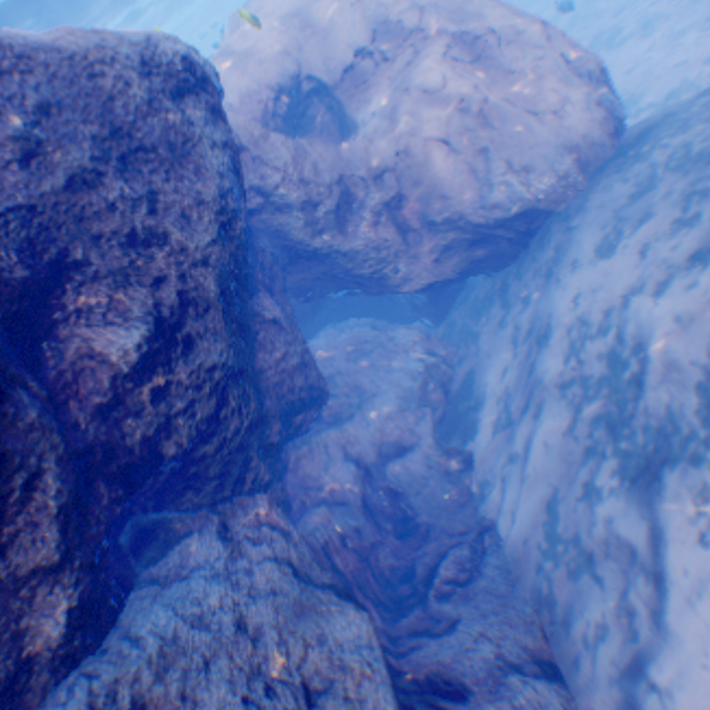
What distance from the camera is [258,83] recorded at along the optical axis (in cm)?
1130

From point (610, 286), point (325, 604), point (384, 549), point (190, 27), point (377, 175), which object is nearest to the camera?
point (325, 604)

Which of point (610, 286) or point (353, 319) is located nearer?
point (610, 286)

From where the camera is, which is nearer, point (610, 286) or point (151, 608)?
point (151, 608)

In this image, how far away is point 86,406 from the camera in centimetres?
524

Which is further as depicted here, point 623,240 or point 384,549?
point 384,549

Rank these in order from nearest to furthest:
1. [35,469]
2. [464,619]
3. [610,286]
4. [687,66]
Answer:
[35,469]
[464,619]
[610,286]
[687,66]

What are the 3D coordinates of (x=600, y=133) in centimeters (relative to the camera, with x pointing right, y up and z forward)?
(337, 317, 1028)

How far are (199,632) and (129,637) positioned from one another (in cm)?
53

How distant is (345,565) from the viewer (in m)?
8.28

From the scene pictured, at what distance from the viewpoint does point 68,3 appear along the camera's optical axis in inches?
950

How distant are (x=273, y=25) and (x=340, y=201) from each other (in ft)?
14.5

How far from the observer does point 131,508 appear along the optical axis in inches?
260

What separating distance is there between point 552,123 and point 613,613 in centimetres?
674

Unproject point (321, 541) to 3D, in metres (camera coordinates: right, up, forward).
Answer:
(-0.45, -2.06, 8.25)

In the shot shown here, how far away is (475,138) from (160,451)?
674 cm

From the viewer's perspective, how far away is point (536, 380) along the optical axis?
863 cm

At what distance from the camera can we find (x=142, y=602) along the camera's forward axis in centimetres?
553

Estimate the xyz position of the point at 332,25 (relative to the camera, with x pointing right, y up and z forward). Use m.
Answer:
(-0.41, 5.70, 11.55)

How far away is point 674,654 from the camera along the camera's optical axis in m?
5.60

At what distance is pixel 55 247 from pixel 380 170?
5.91 m

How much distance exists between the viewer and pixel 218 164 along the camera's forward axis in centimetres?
699

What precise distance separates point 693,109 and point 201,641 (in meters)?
8.85
